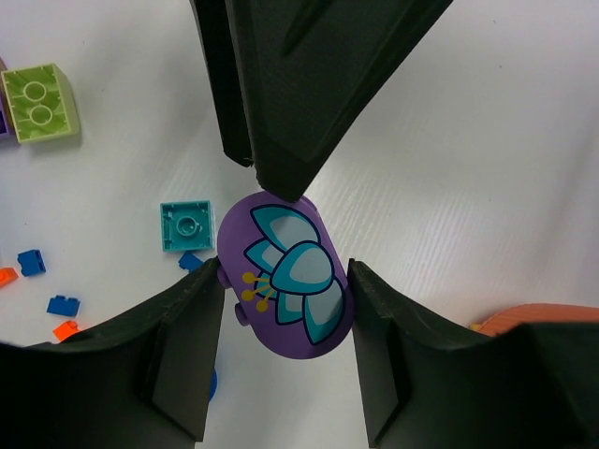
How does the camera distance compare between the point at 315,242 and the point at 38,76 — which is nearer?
the point at 315,242

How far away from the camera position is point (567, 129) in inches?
12.52

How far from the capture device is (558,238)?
306 mm

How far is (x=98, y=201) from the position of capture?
0.826 feet

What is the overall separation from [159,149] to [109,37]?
90 mm

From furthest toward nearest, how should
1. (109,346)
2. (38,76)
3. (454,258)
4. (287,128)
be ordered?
(454,258) → (38,76) → (287,128) → (109,346)

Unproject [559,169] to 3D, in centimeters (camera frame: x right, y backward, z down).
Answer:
(22.1, -31.3, -4.8)

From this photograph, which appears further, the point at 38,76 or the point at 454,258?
the point at 454,258

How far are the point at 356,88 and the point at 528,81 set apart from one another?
30.6 cm

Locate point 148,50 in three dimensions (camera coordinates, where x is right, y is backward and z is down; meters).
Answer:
(-0.114, -0.267, -0.128)

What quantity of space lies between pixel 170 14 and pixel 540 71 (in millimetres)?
313

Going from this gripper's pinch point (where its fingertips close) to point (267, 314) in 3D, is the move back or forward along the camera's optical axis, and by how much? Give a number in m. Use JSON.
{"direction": "back", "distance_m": 0.021}

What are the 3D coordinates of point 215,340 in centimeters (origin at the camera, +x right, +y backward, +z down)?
(-3.2, -13.2, 4.2)

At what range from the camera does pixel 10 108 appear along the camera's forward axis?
0.23m

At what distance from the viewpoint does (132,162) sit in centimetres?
25.8

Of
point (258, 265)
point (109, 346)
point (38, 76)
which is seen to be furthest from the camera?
point (38, 76)

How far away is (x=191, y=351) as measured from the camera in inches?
4.08

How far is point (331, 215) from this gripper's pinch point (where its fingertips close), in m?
0.13

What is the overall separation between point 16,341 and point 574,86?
480 millimetres

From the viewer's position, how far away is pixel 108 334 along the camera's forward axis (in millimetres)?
77

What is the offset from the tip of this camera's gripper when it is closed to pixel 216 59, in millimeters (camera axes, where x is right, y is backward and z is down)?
(-29, -1, -87)

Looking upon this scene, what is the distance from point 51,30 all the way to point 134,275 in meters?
0.18

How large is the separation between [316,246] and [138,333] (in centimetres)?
6.5

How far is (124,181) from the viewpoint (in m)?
0.26

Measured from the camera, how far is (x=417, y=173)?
0.29m

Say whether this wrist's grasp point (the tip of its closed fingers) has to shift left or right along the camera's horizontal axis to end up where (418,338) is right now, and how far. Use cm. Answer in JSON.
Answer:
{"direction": "right", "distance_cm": 2.9}
